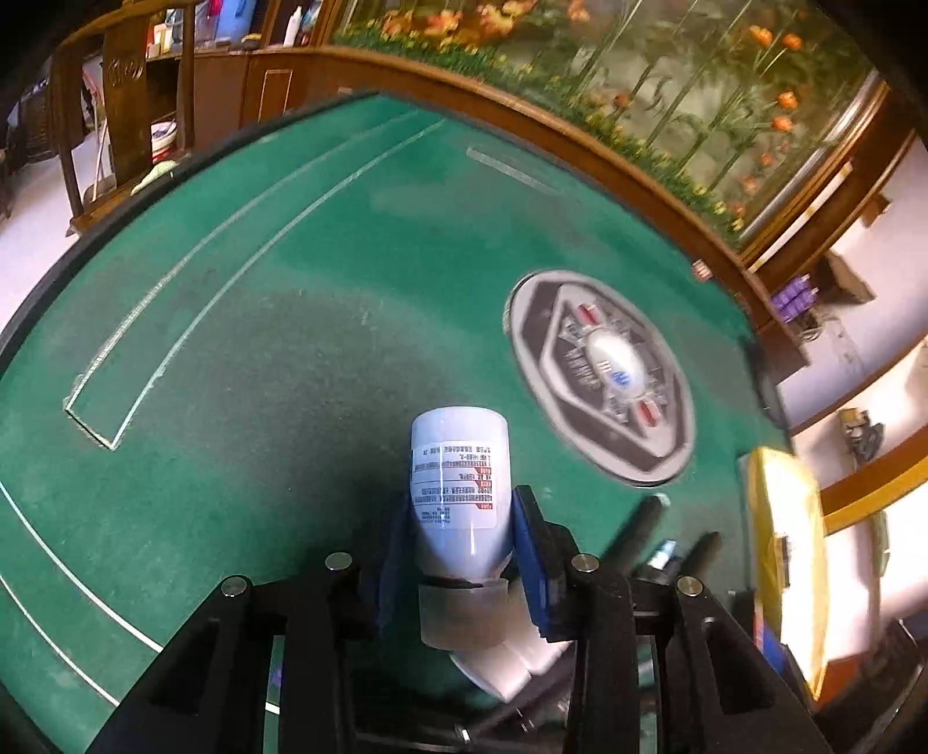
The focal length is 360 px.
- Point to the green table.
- (x=261, y=348)
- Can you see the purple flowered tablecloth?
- No
